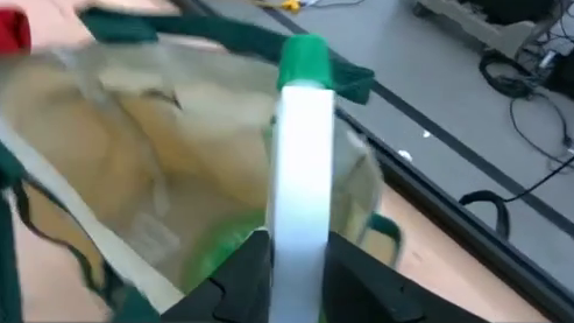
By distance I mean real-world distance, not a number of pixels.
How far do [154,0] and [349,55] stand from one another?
1.584 m

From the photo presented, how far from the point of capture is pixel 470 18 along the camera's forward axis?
2.079 m

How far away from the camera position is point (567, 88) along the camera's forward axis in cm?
202.0

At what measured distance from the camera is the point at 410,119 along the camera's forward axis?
5.680 feet

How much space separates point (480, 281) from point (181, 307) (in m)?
0.321

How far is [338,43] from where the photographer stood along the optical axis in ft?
6.398

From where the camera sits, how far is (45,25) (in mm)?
369

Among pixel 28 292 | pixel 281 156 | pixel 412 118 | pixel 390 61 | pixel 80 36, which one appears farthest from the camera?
pixel 390 61

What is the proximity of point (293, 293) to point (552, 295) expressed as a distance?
0.312m

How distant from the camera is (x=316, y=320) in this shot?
94mm

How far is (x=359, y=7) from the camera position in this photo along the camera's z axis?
86.43 inches

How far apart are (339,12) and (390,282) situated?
2.228 metres

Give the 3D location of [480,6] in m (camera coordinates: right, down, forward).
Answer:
(1.002, -0.805, 2.095)

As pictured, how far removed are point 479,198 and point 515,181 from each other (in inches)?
11.39

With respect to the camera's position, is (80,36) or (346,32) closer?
(80,36)

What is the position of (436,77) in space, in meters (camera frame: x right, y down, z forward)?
(0.732, -0.412, 1.956)

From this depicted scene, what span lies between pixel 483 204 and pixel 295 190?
1613mm

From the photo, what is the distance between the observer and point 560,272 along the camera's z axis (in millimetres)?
1423

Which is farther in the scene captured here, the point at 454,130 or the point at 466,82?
the point at 466,82

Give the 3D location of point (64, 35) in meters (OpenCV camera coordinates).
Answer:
(-0.225, -0.127, 0.368)

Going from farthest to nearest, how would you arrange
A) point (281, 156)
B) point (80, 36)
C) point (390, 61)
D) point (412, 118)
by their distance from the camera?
1. point (390, 61)
2. point (412, 118)
3. point (80, 36)
4. point (281, 156)

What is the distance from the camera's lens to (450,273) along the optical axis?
0.318 m

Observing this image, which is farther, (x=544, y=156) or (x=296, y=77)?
(x=544, y=156)
